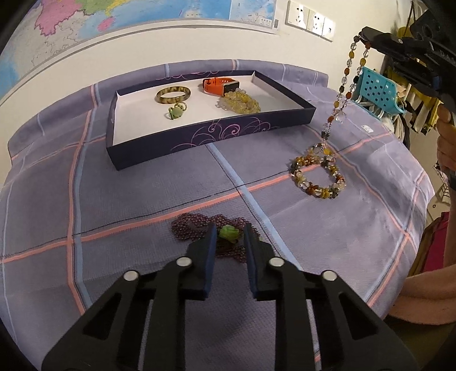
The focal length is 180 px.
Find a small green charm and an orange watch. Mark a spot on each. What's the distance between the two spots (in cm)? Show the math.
Small green charm: pixel (230, 233), depth ≈ 12.4 cm
Orange watch: pixel (222, 88), depth ≈ 26.9 cm
Gap across the image ≈ 20.1 cm
Depth gap = 26.9 - 12.4 = 14.5 cm
Straight-line distance = √(gap across the image² + depth gap²) = √(20.1² + 14.5²) = 24.8 cm
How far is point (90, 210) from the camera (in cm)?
12.6
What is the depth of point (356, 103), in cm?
68.3
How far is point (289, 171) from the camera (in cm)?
18.4
